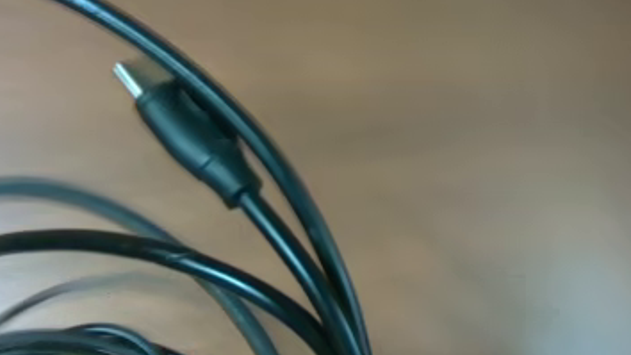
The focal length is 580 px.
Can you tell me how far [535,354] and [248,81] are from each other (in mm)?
296

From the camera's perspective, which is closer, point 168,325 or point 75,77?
point 168,325

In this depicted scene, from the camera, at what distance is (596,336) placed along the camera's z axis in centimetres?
42.2

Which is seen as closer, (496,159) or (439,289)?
(439,289)

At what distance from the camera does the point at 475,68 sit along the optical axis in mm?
485

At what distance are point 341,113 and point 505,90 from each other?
0.482 ft

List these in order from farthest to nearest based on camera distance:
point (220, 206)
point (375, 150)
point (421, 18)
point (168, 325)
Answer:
1. point (421, 18)
2. point (375, 150)
3. point (220, 206)
4. point (168, 325)

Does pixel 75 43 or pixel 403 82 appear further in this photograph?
pixel 403 82

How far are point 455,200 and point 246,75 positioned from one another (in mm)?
185

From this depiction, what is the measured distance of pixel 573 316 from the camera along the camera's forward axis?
42.4 centimetres

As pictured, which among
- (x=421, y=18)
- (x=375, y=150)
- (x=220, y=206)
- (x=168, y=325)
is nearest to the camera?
(x=168, y=325)

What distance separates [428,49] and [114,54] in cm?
24.5

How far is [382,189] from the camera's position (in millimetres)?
434

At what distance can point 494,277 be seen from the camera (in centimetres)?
42.5

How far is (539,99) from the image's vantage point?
19.16 inches

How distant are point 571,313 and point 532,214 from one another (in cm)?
8.1

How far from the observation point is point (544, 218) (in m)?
0.448

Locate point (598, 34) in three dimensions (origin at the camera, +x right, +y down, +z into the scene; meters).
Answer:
(0.264, -0.133, 0.522)

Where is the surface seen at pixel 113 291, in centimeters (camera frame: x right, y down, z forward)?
(-12.8, 7.4, 37.9)

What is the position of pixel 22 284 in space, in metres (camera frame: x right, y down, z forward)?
(-0.181, 0.067, 0.373)

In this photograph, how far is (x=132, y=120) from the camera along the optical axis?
1.380ft

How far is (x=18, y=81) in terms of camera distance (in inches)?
16.41

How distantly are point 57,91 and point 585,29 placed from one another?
1.467 ft
